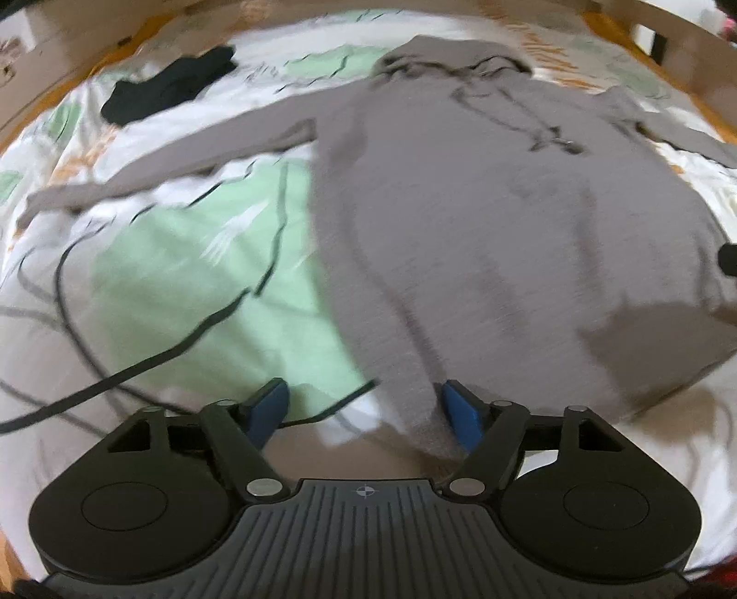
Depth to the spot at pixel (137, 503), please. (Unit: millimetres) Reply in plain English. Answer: Along the camera's viewing axis, the spot at pixel (137, 503) is 47 millimeters out.
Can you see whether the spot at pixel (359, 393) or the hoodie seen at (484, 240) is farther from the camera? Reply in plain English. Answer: Given the spot at pixel (359, 393) and the hoodie seen at (484, 240), the farther one from the lens is the hoodie seen at (484, 240).
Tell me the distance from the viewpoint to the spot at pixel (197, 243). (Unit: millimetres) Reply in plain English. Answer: Looking through the camera, the spot at pixel (197, 243) is about 240 millimeters away.
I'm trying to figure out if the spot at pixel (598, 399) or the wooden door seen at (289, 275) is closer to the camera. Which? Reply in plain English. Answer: This photo doesn't show any wooden door.
